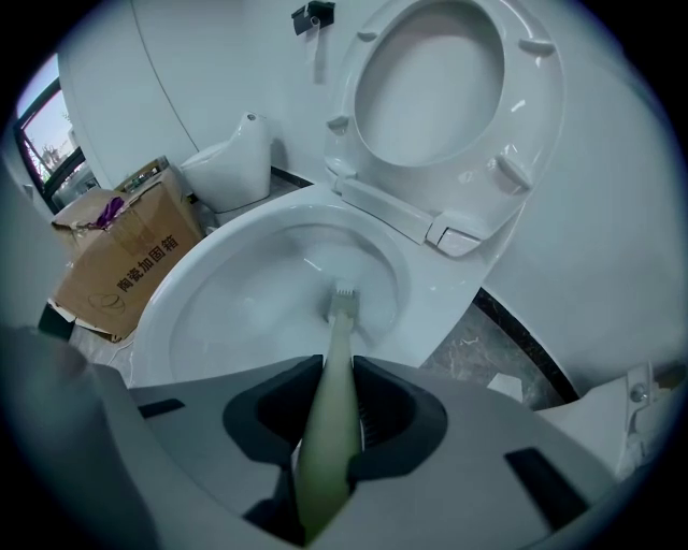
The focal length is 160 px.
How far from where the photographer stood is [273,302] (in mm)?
346

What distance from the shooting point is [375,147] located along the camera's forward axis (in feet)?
0.734

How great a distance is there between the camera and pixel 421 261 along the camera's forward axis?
0.211m

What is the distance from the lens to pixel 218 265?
0.800 ft

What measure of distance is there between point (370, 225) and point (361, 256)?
0.105m

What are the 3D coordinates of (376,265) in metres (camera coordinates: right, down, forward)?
(0.078, -0.026, 0.342)

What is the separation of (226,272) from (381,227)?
0.930 ft

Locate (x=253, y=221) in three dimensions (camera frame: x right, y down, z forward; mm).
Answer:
(-156, -102, 263)

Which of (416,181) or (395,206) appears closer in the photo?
(416,181)

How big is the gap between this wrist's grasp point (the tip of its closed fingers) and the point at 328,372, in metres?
0.012

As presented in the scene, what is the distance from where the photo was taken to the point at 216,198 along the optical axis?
91.3 cm

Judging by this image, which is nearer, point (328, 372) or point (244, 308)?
point (328, 372)

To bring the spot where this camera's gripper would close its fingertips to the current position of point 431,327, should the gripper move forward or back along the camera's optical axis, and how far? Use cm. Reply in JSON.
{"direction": "forward", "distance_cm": 5.1}

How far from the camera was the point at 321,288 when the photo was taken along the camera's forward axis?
1.350 feet

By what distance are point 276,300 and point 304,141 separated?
1.053 meters

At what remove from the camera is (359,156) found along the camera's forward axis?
9.60 inches

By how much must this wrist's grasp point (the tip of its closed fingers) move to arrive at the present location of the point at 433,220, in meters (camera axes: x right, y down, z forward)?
(0.136, -0.132, 0.093)

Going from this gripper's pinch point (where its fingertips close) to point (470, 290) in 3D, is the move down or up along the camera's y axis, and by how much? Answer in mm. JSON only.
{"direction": "up", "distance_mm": 36}

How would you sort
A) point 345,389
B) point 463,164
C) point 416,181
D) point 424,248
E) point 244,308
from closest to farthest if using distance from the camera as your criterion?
point 345,389
point 463,164
point 416,181
point 424,248
point 244,308

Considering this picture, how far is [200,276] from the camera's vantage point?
8.58 inches

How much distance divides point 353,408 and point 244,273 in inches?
11.77

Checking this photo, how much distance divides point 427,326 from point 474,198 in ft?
0.554

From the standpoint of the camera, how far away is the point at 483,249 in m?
0.210

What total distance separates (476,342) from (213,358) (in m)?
0.818

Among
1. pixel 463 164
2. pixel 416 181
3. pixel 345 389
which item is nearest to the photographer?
pixel 345 389

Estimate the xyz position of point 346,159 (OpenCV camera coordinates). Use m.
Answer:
(0.013, -0.229, 0.272)

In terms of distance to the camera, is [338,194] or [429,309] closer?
[429,309]
